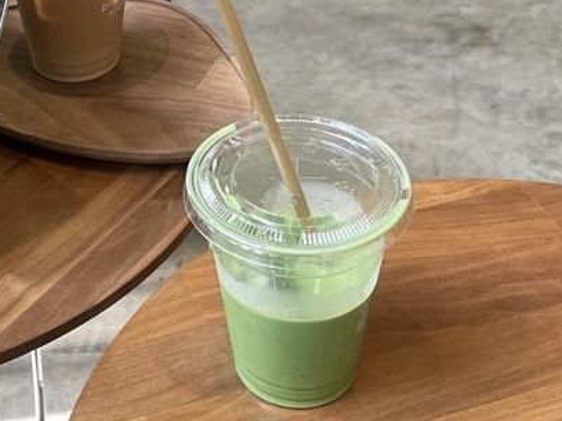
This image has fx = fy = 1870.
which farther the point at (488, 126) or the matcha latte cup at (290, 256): The point at (488, 126).
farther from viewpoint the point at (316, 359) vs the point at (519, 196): The point at (519, 196).
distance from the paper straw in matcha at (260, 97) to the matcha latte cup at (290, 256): 2.9 in.
